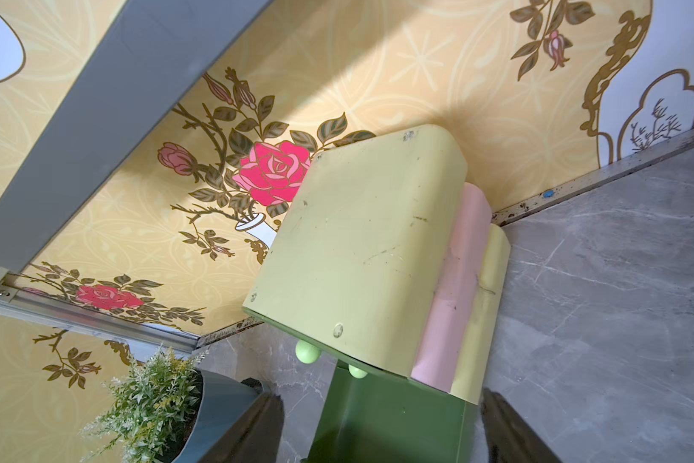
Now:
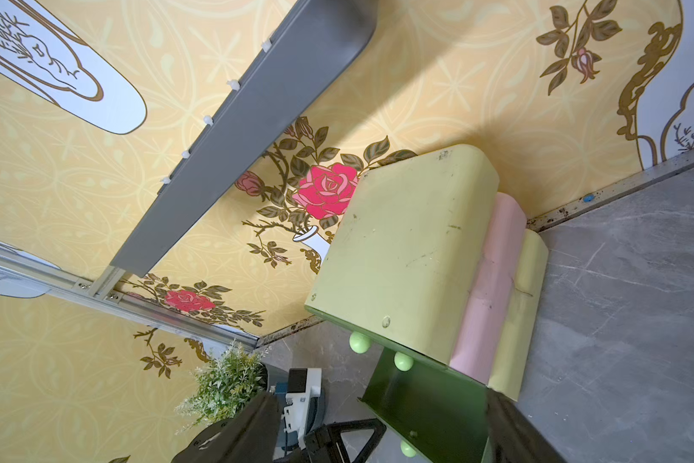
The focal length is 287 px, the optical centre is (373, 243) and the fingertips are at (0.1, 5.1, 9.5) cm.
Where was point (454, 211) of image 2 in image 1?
[420, 201]
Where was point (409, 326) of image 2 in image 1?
[365, 337]
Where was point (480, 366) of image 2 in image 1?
[442, 373]
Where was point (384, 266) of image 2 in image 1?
[337, 263]
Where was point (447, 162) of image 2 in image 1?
[412, 143]
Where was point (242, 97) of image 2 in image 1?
[128, 20]
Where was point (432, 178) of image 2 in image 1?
[395, 162]
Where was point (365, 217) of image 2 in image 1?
[317, 204]
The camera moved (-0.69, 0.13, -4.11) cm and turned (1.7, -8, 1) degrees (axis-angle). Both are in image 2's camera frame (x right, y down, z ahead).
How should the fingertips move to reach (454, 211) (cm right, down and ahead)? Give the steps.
In image 1: (420, 201)
Lens distortion: small
Corrected for the turn = (420, 201) rotated by (-1.7, 8, -1) degrees = (461, 207)
Parallax in x = 461 - 454 = 7 px, too small to triangulate
Estimated depth ≈ 26.5 cm
Right of the camera ≈ 7.5 cm
Down from the camera ≈ -2.7 cm
From the fingertips = (right, down, depth) - fingertips = (7.5, -2.7, 26.5) - (0.1, 5.1, 9.5) = (7.4, -7.8, 17.0) cm
If I closed now, would that point be between the fingertips? no
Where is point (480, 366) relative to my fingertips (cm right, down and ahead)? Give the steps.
In image 1: (442, 373)
Lens distortion: small
Corrected for the turn = (442, 373) rotated by (-1.7, 8, -1) degrees = (490, 388)
Parallax in y = 388 - 366 = 22 px
Pixels from centre = 388 - 243 = 145 px
Depth = (focal length · move down - pixels from centre · move ahead) / parallax = (287 · 0.13 - 145 · (-4.11)) / 22 = (37.31 - (-595.95)) / 22 = 633.26 / 22 = 28.8 cm
Right of the camera ≈ 10.7 cm
Down from the camera ≈ 11.5 cm
From the fingertips = (right, down, depth) - fingertips = (10.7, 11.5, 28.8) - (0.1, 5.1, 9.5) = (10.6, 6.4, 19.3) cm
If I closed now, would that point be between the fingertips? no
